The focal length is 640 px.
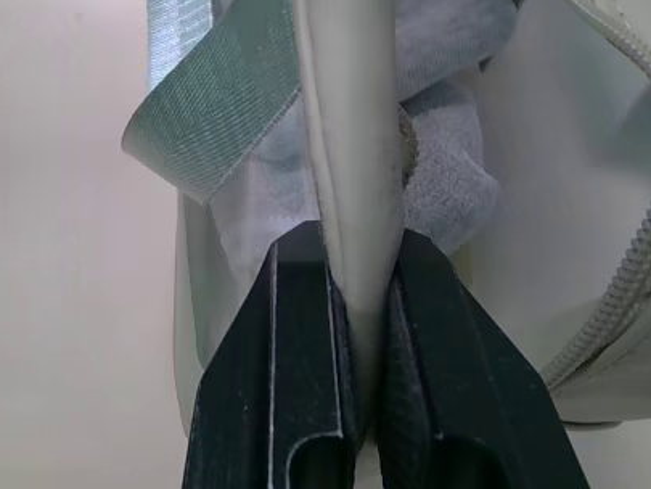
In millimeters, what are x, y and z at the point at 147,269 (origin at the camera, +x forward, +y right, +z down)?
(215, -61, 8)

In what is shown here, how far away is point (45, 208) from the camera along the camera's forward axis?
215mm

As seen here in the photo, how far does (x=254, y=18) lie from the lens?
0.11m

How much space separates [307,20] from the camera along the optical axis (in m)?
0.07

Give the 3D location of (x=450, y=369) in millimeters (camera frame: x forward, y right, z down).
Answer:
(65, 12, 12)

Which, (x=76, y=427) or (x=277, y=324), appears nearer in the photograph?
(x=277, y=324)

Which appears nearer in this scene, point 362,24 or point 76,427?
point 362,24

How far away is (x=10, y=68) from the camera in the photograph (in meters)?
0.23

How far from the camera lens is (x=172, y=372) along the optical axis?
20.6cm

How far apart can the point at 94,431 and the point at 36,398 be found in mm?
21

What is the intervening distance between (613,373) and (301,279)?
0.176 ft

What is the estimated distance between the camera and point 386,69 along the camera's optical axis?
0.07 metres

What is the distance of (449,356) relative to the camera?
2.59 inches

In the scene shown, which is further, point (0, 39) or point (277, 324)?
point (0, 39)

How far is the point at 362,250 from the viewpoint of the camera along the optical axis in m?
0.07

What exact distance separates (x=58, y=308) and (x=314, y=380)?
0.17m

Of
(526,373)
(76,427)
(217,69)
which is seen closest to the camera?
(526,373)

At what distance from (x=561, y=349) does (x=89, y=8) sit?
226 millimetres

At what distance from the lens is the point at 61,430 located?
19.5 centimetres

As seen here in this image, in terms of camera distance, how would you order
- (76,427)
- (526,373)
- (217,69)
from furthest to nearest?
(76,427) → (217,69) → (526,373)

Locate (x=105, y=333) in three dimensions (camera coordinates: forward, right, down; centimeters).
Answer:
(20.6, -7.2, 2.9)
